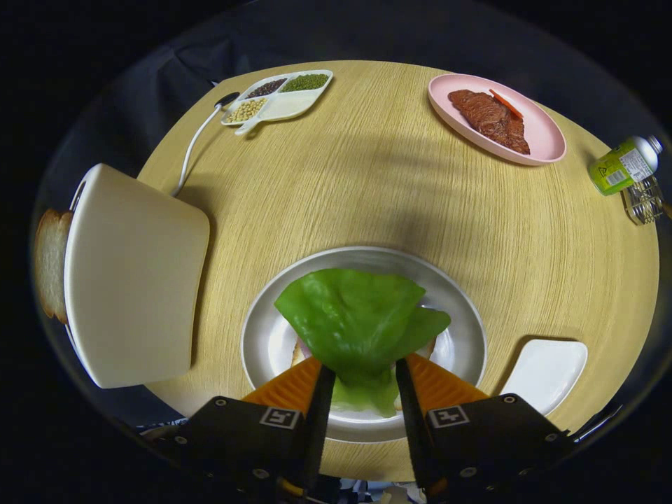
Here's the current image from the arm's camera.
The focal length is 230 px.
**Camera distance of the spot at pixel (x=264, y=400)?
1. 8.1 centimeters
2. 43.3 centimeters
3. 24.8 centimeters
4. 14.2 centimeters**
1

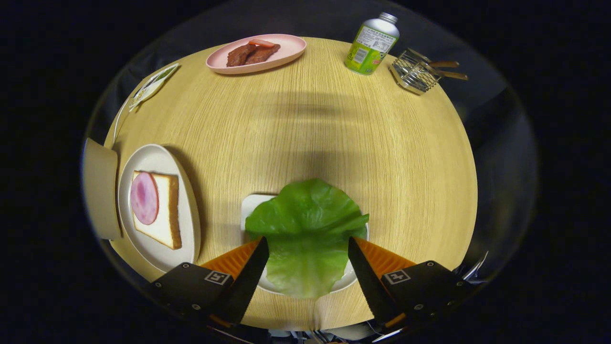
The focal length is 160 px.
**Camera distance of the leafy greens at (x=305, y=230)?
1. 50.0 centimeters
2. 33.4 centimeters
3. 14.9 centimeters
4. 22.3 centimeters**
3

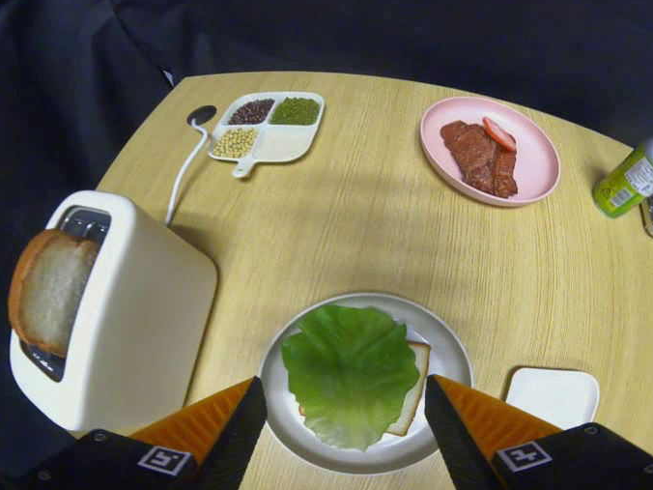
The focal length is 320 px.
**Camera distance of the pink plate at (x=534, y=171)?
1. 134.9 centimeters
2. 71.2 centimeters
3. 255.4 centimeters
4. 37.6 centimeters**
4

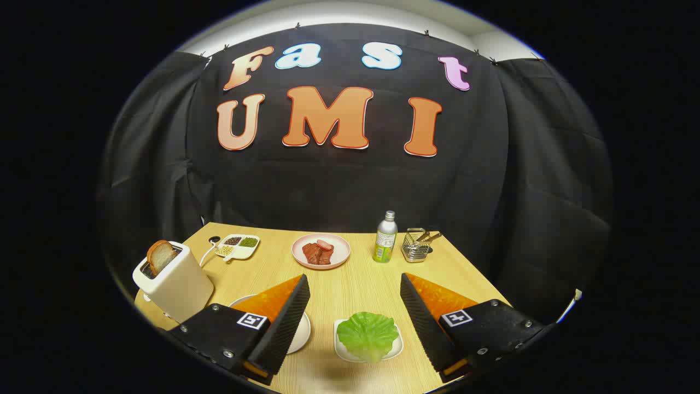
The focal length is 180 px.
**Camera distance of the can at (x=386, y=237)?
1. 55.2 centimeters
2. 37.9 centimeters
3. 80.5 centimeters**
1

